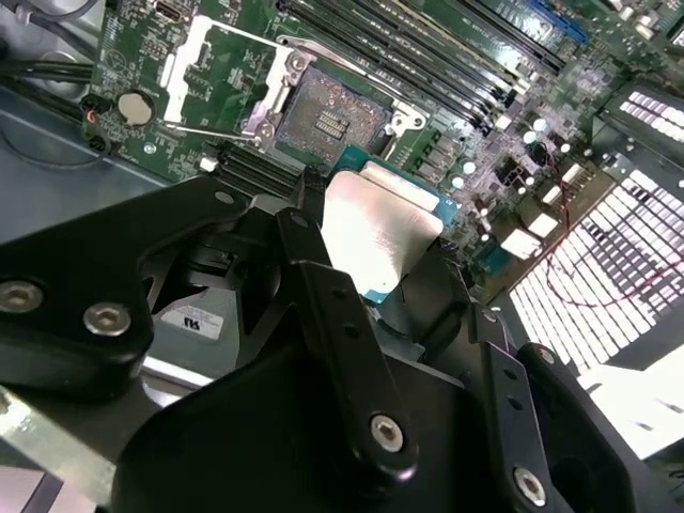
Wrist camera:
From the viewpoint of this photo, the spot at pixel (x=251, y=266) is 10.7 cm away.
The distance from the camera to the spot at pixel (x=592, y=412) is 9.5 cm.
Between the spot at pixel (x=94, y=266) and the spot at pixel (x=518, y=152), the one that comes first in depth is the spot at pixel (x=94, y=266).
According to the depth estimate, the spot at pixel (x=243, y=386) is 6.6 cm from the camera.
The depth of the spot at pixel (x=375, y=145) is 27.8 cm.
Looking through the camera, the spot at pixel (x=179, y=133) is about 27.7 cm away.
